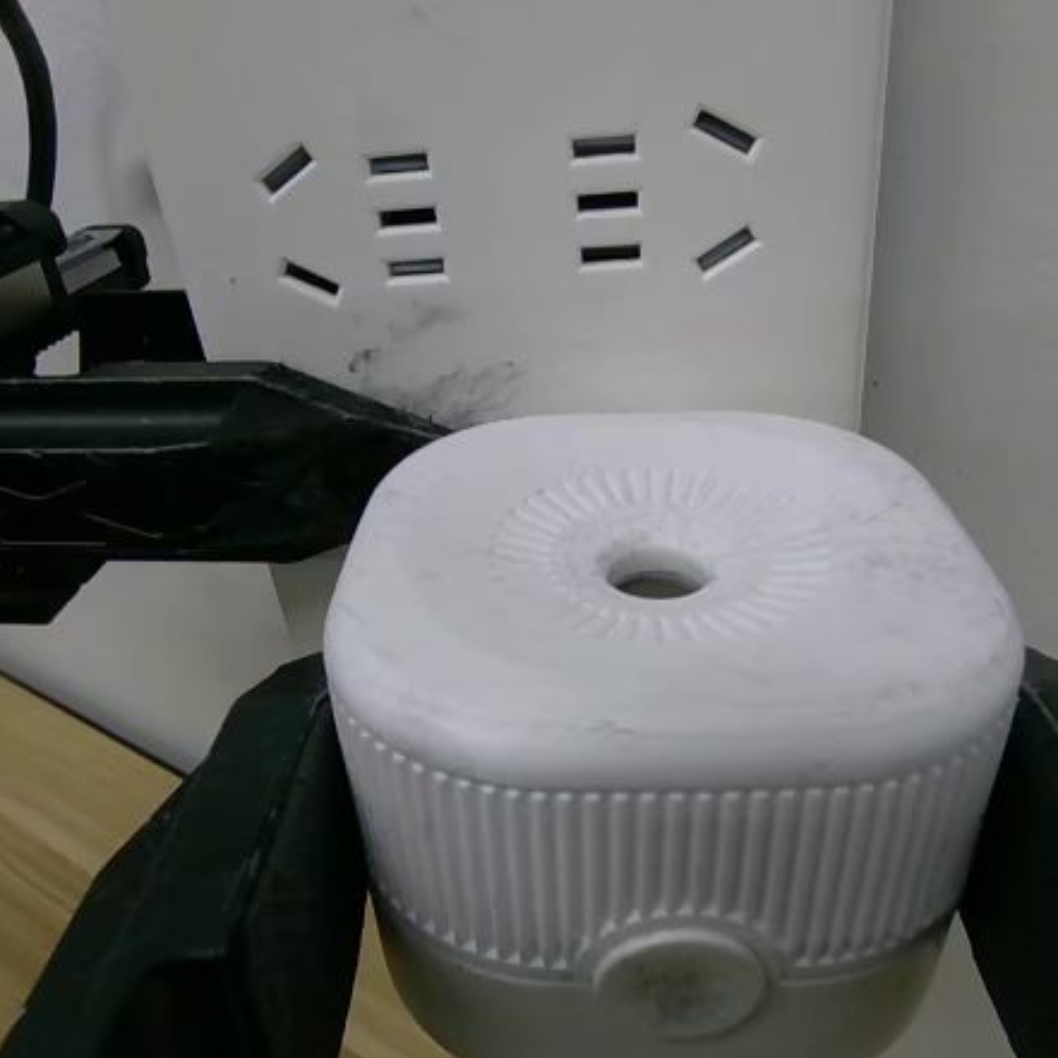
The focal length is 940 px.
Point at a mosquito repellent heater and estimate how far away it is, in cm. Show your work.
Location: (668, 687)
Edges: (349, 776), (994, 776)
Size in pixels = 994 − 349 = 645 px
Physical size ≈ 4.9 cm
Distance from the camera = focal length × physical size / size in pixels = 940 × 4.9 / 645 = 7.1 cm
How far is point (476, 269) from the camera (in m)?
0.11
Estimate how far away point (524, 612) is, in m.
0.07
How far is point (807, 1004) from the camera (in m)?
0.07
